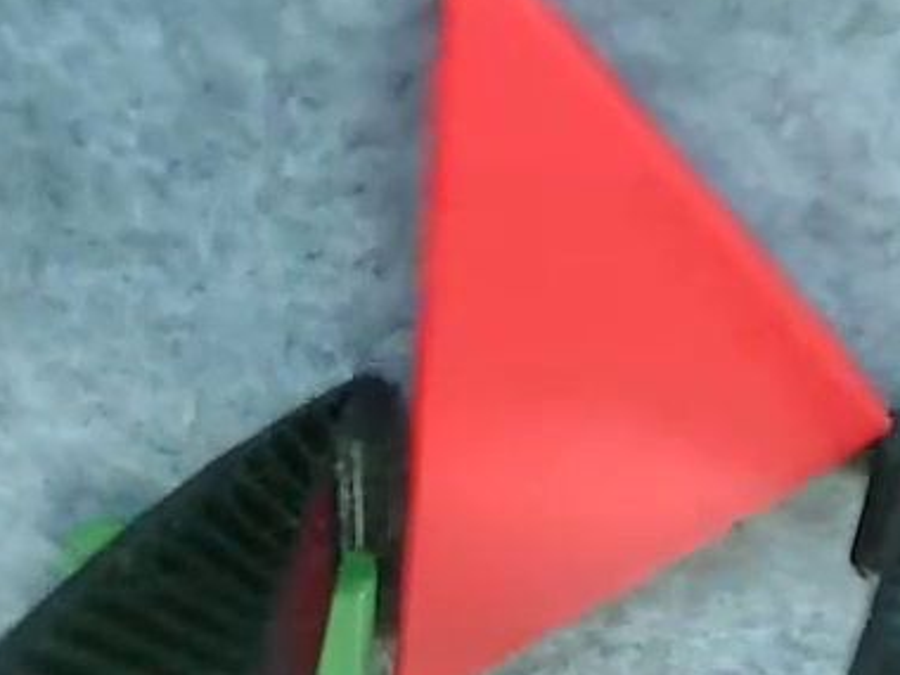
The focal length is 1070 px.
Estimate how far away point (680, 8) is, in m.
0.10
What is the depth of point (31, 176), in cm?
10.6
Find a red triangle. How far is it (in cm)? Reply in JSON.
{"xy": [631, 387], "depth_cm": 10.4}
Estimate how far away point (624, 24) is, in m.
0.10
